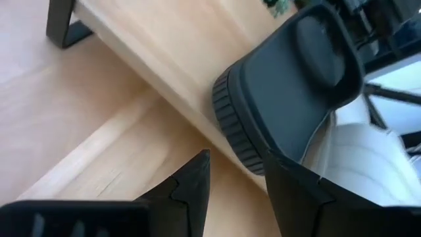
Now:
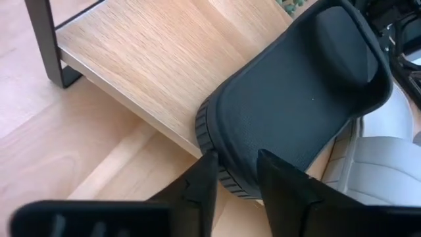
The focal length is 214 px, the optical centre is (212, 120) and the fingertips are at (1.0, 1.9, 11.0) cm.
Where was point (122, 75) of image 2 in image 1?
[134, 35]
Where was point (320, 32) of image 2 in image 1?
[298, 38]
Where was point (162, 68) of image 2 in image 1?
[172, 38]
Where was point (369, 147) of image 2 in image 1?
[343, 133]
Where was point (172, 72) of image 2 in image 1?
[181, 44]
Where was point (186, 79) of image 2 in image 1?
[194, 54]
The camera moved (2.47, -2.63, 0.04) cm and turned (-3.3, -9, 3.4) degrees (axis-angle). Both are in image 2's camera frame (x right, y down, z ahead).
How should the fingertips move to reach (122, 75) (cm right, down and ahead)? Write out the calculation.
Match in image 1: (134, 35)
Lens distortion: small
Without the rotation = (134, 35) rotated by (3.3, 9, -3.4) degrees = (164, 28)
Parallax in y = 28 - 75 = -47 px
Pixels from centre = 28 - 120 = -92 px
Depth = (focal length * move down - pixels from centre * move ahead) / parallax = (214 * (-2.63) - (-92) * 0.04) / (-47) = (-562.82 - (-3.68)) / (-47) = -559.14 / (-47) = 11.9 cm
Right of the camera = (x - centre x) * depth / focal length = (122 - 212) * 11.9 / 214 = -5.0 cm
Down from the camera = (y - centre y) * depth / focal length = (75 - 120) * 11.9 / 214 = -2.5 cm
From the fingertips = (right, down, depth) - fingertips = (-5.0, -2.5, 11.9) - (1.0, 1.9, 11.0) = (-6.0, -4.4, 0.9) cm
Would closing now pinch that exact spot? no
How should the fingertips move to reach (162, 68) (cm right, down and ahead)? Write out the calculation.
Match in image 1: (172, 38)
Lens distortion: small
Without the rotation = (172, 38) rotated by (3.3, 9, -3.4) degrees = (200, 27)
Parallax in y = 27 - 68 = -41 px
Pixels from centre = 27 - 120 = -93 px
Depth = (focal length * move down - pixels from centre * move ahead) / parallax = (214 * (-2.63) - (-93) * 0.04) / (-41) = (-562.82 - (-3.72)) / (-41) = -559.1 / (-41) = 13.6 cm
Right of the camera = (x - centre x) * depth / focal length = (162 - 212) * 13.6 / 214 = -3.2 cm
Down from the camera = (y - centre y) * depth / focal length = (68 - 120) * 13.6 / 214 = -3.3 cm
From the fingertips = (right, down, depth) - fingertips = (-3.2, -3.3, 13.6) - (1.0, 1.9, 11.0) = (-4.2, -5.2, 2.6) cm
Would closing now pinch that exact spot? no
